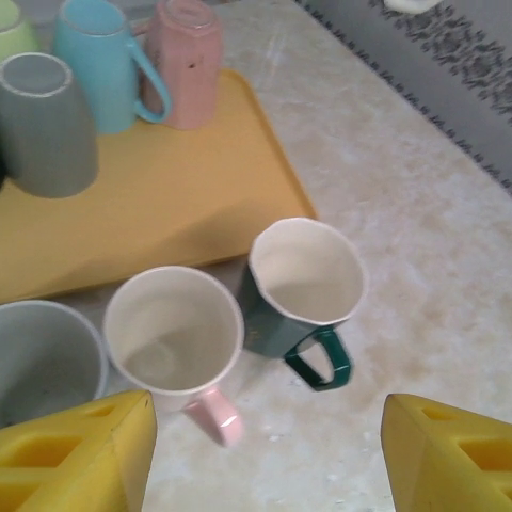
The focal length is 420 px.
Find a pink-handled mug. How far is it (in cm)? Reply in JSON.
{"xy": [175, 330], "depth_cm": 31.3}
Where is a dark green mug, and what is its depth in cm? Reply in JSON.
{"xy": [305, 286], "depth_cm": 34.3}
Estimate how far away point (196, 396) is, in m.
0.240
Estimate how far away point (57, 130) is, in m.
0.330
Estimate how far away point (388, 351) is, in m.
0.400
